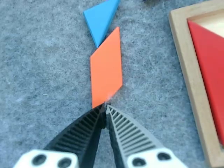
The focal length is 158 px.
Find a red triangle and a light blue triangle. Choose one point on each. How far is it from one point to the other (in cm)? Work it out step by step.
Red triangle: at (210, 52), depth ≈ 11.6 cm
Light blue triangle: at (101, 17), depth ≈ 12.9 cm
Offset in the image plane ≈ 8.6 cm
Depth offset = 12.9 − 11.6 = 1.3 cm
Straight-line distance = √(offset in the image plane² + depth offset²) = √(8.6² + 1.3²) = 8.7 cm
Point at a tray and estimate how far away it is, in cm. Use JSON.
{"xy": [183, 70], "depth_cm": 12.0}
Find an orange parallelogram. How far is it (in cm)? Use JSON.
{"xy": [106, 71], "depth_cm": 12.4}
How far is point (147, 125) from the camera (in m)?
0.13
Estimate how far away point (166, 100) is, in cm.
12.7
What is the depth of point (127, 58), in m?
0.13
